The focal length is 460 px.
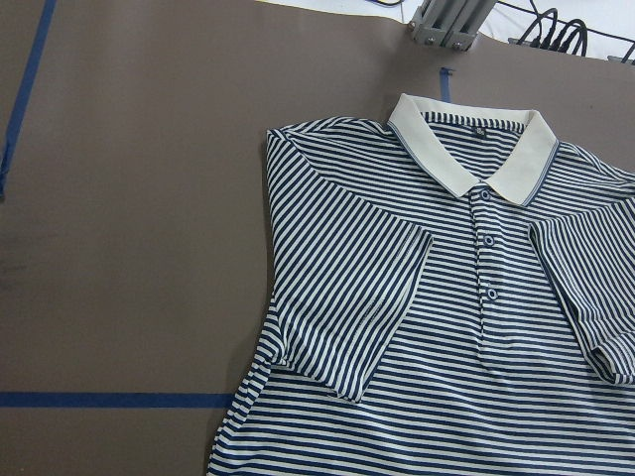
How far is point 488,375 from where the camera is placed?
15.04 inches

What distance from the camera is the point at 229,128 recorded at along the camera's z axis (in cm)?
42.6

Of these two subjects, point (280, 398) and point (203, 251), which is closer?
point (280, 398)

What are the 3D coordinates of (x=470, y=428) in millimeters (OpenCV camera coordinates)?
(120, 148, 362)

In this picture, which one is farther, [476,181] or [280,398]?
[476,181]

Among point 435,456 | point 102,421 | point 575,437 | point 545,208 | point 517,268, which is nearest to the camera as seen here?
point 102,421

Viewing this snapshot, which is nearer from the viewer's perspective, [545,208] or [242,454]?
[242,454]

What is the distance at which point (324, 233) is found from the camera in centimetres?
40.3

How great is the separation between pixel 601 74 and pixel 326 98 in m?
0.354

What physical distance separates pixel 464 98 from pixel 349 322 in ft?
0.942

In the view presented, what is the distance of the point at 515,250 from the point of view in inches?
17.22

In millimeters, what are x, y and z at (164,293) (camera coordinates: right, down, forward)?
(-119, 41, 358)

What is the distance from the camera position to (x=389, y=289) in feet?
1.284

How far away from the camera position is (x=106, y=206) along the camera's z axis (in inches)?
14.72

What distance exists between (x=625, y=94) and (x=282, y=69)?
1.366 ft

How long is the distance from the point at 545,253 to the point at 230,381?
12.34 inches

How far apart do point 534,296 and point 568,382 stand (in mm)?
78

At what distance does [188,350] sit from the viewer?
1.134ft

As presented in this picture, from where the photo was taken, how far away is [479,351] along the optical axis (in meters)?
0.388

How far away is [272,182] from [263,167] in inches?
0.80

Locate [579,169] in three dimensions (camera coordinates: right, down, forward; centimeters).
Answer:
(28.1, -7.7, 49.4)

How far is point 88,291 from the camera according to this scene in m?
0.347

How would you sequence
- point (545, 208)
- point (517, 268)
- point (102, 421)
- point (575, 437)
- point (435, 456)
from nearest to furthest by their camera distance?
point (102, 421) → point (435, 456) → point (575, 437) → point (517, 268) → point (545, 208)
